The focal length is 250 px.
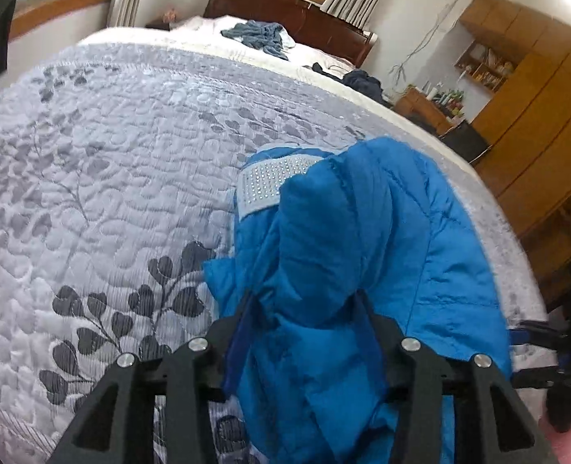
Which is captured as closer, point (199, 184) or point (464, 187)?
point (199, 184)

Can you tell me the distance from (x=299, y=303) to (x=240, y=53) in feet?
2.011

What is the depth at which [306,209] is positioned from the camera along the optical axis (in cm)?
12.6

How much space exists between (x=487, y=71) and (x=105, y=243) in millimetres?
3441

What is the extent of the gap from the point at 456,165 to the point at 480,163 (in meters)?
1.414

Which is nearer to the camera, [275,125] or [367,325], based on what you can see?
[367,325]

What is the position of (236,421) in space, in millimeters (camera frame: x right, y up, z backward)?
(-33, -118, -123)

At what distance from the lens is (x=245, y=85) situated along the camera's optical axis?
37.8 centimetres

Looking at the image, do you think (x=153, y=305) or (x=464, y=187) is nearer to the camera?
(x=153, y=305)

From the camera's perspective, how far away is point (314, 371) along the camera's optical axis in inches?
4.27

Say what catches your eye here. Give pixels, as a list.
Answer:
- blue puffer jacket (384,255)

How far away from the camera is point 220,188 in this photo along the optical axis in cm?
22.8

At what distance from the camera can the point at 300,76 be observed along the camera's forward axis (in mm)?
528

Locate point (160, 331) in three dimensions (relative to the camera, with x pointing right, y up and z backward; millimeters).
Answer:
(-80, -62, -136)

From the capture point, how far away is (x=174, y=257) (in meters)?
0.169

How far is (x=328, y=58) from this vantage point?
203.0cm

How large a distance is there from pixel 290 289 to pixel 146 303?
0.318 feet

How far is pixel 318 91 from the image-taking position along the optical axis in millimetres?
497
